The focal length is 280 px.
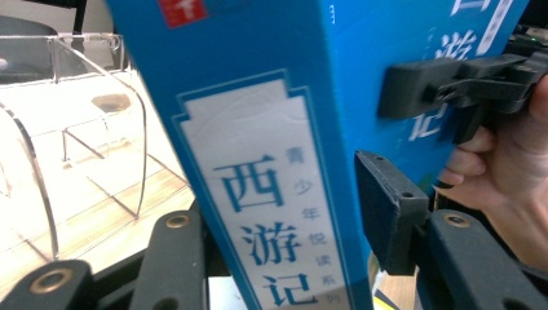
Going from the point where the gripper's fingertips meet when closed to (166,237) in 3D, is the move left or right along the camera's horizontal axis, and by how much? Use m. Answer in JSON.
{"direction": "left", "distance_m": 0.035}

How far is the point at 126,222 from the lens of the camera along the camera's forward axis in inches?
11.50

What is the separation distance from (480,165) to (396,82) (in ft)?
0.39

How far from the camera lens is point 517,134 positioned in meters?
0.16

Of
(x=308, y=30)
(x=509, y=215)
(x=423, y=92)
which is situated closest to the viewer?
(x=308, y=30)

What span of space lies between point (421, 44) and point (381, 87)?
26 mm

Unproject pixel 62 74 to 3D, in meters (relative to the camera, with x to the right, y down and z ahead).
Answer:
(-0.203, -0.078, 0.267)

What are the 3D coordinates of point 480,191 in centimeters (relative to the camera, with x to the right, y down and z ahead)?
(14.6, 2.6, 19.8)

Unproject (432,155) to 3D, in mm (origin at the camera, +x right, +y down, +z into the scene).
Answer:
(98, 0, 174)

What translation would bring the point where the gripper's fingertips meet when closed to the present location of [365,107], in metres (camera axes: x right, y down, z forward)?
(0.029, -0.027, 0.005)

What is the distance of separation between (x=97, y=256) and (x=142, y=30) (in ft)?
0.90

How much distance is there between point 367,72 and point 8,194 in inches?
13.59

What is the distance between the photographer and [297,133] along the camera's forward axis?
0.201 feet

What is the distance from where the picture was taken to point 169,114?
6.0 cm

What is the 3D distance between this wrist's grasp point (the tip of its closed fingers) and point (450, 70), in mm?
81

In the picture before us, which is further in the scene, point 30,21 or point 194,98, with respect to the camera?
point 30,21

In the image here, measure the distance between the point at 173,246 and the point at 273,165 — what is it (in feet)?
0.10

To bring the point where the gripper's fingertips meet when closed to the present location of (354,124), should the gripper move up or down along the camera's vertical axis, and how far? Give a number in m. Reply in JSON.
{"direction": "up", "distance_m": 0.020}

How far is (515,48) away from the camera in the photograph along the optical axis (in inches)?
6.33

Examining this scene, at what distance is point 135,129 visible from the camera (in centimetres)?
41.0

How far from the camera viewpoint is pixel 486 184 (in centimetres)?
19.4

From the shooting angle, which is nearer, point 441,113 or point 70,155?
point 441,113

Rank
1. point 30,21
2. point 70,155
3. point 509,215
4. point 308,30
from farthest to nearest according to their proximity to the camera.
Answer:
point 30,21 > point 70,155 > point 509,215 > point 308,30

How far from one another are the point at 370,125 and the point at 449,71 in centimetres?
4.1

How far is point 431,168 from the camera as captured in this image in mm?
183

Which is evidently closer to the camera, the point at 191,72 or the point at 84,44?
the point at 191,72

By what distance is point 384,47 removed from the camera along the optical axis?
0.11 meters
